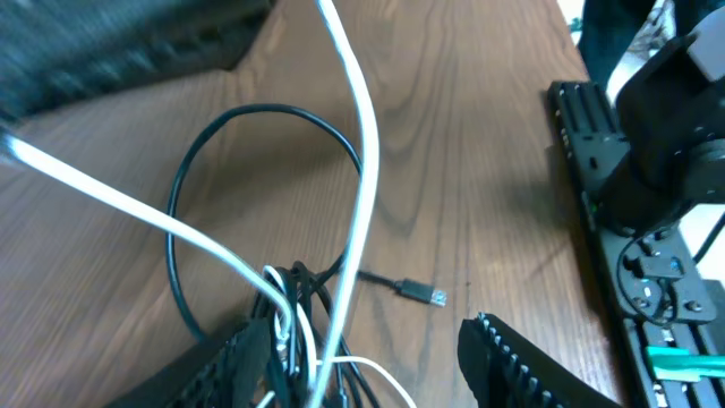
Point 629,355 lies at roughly 0.28 meters from the camera.
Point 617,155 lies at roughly 0.38 meters from the camera.
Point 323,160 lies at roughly 0.43 meters from the camera.
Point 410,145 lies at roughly 0.43 meters from the camera.
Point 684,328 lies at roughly 0.28 meters from the camera.
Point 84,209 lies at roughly 0.40 meters from the camera.
